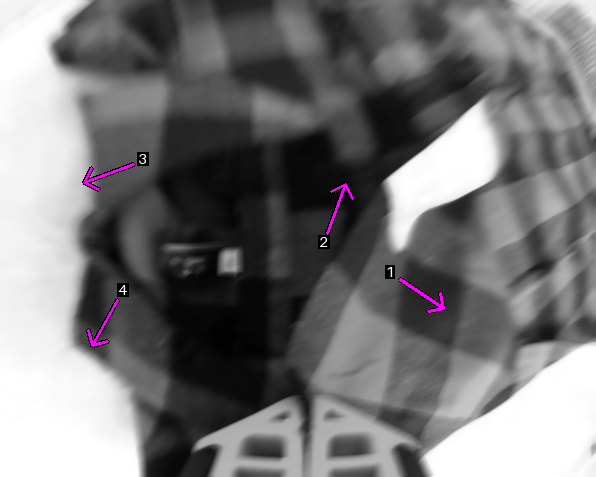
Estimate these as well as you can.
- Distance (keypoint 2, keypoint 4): 14.0cm
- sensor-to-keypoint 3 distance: 13.0cm
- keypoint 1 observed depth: 14.9cm
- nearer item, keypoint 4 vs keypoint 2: Keypoint 4
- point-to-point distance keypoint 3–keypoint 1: 20.0cm
